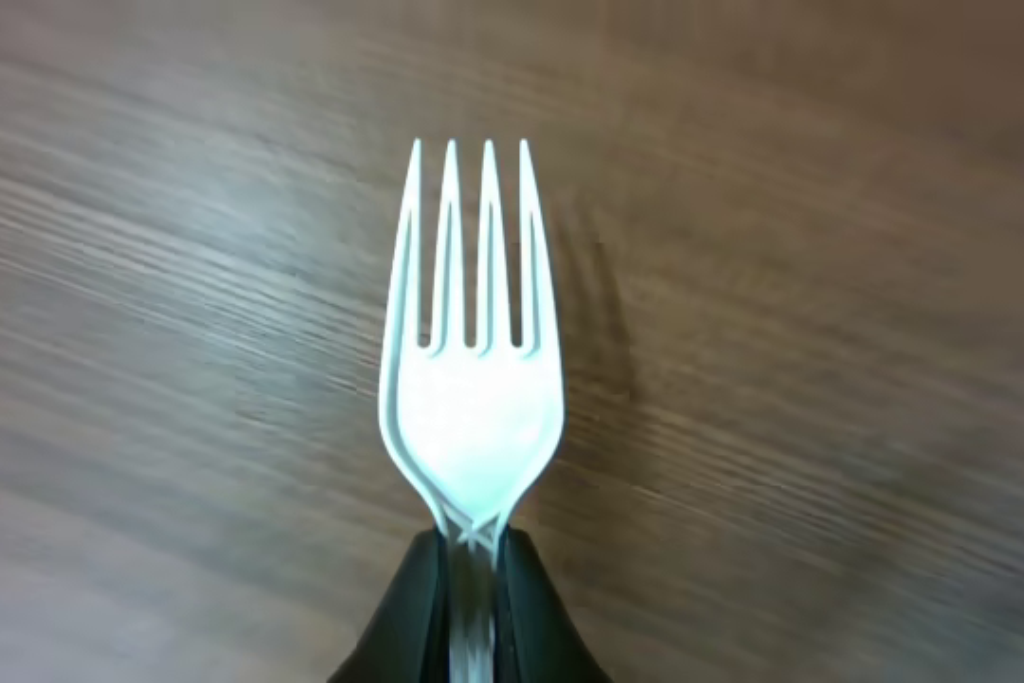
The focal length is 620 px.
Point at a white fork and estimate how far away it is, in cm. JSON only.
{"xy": [471, 416], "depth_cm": 10.5}
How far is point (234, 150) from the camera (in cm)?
14.3
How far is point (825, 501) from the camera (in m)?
0.125
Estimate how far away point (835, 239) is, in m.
0.128
